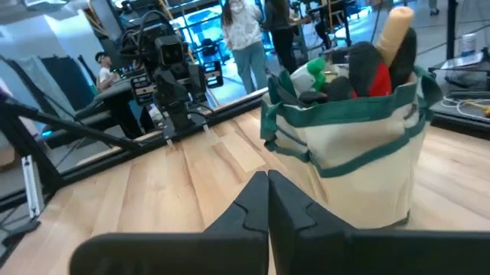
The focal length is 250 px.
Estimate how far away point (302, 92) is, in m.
0.28
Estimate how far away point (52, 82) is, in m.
4.18
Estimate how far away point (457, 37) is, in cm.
272.1
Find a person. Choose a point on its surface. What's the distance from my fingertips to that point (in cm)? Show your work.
Where the fingertips would meet: at (267, 181), depth ≈ 10.9 cm
Person: at (245, 30), depth ≈ 316.4 cm
Forward = object depth - fingertip depth = 316.4 - 10.9 = 305.5 cm
Right of the fingertips ≈ 1.8 cm
Down from the fingertips ≈ -139.7 cm
Total distance = √(forward² + right² + down²) = √(305.5² + 1.8² + (-139.7)²) = 335.9 cm
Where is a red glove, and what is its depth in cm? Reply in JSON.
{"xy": [377, 76], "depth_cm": 20.0}
